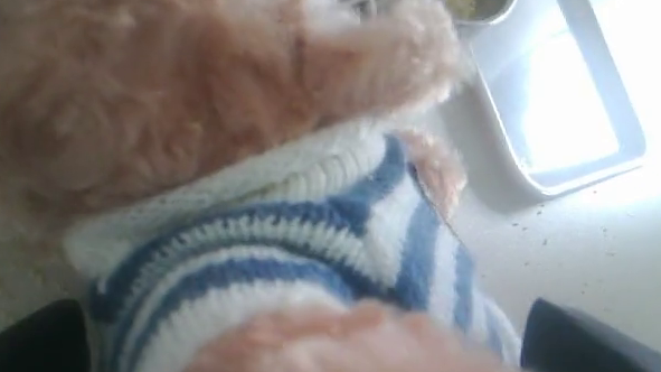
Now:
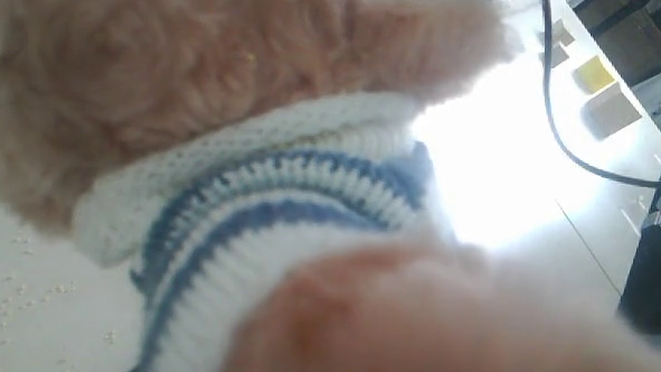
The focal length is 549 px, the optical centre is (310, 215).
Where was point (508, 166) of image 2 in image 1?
out of view
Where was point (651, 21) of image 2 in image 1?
out of view
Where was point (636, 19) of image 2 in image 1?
out of view
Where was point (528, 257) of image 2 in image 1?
out of view
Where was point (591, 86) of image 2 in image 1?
out of view
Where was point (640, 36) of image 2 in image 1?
out of view
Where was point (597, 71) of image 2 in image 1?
out of view
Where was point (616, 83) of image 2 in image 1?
out of view
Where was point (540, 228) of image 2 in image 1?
out of view
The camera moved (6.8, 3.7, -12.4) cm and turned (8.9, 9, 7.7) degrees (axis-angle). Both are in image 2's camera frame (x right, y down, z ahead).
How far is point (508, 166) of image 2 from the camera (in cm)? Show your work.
In image 1: out of view, so can't triangulate
Estimated depth ≈ 78.6 cm
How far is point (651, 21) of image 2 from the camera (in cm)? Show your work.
In image 1: out of view, so can't triangulate
Estimated depth ≈ 317.0 cm
